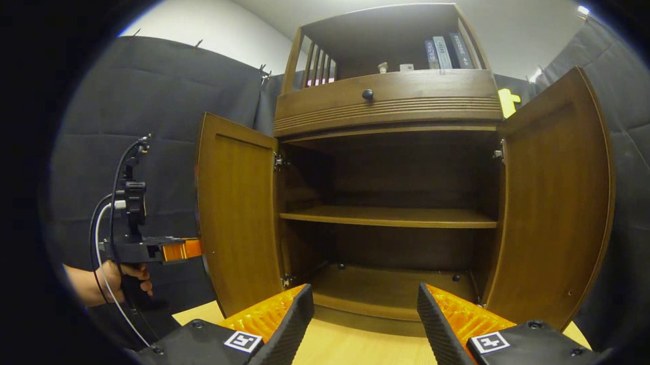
Estimate depth: the spot at pixel column 363, row 320. Say it as you would aloud.
twenty-one inches
Depth to the shoe cabinet @ column 393, row 112, please. Say it as you would aloud.
seventeen inches
Let me know whether the inner shelf @ column 393, row 218 is farther from the camera than 30 inches. Answer yes or no.
no
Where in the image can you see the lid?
lid not visible
